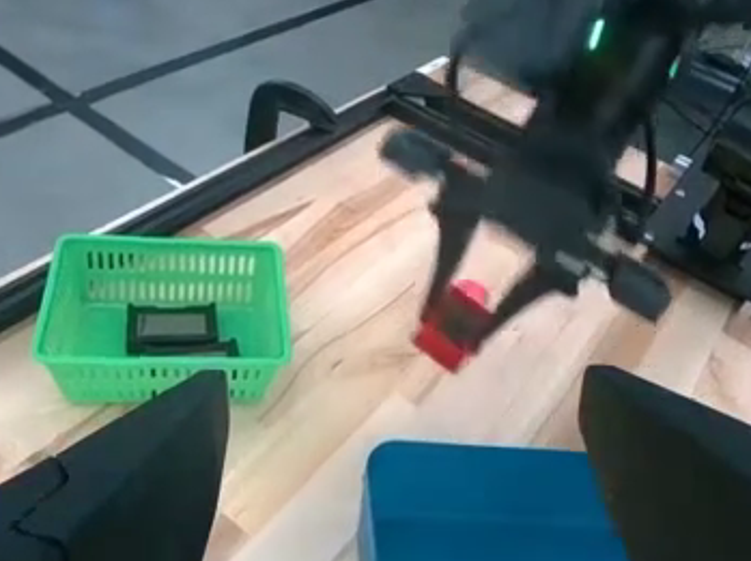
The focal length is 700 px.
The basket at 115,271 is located 427 millimetres from the end effector's fingertips.
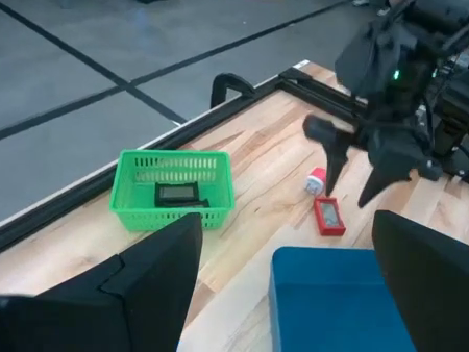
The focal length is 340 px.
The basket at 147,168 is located 429 millimetres from the end effector's fingertips.
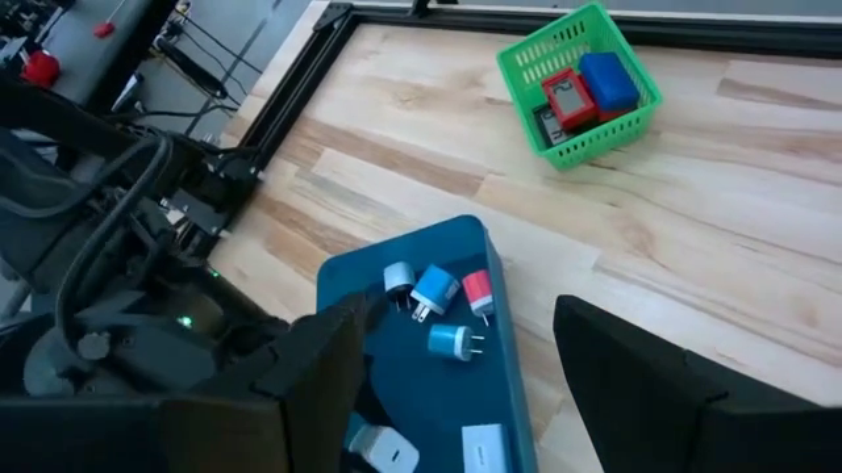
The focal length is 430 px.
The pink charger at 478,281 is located 294 millimetres from the end effector's fingertips.
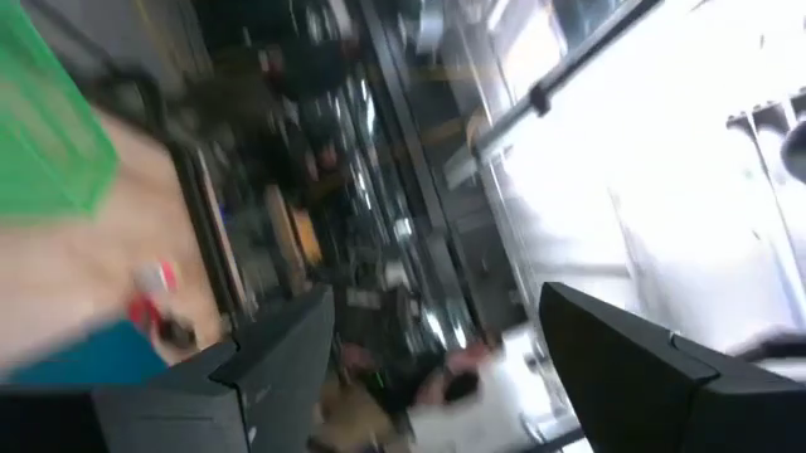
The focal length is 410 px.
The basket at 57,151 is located 431 millimetres from the end effector's fingertips.
